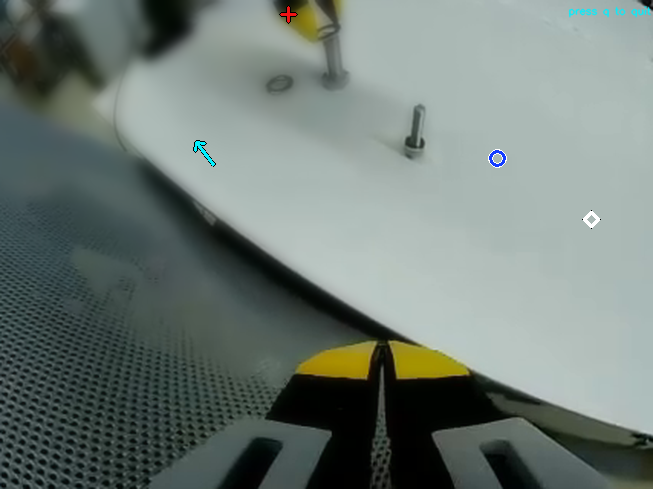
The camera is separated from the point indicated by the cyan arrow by 13.8 inches.
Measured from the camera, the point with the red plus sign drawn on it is 9.8 inches away.
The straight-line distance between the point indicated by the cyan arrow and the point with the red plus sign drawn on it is 7.2 inches.
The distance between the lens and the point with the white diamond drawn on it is 9.3 inches.
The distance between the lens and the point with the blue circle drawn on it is 11.1 inches.
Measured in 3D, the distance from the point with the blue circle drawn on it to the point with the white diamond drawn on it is 4.6 inches.
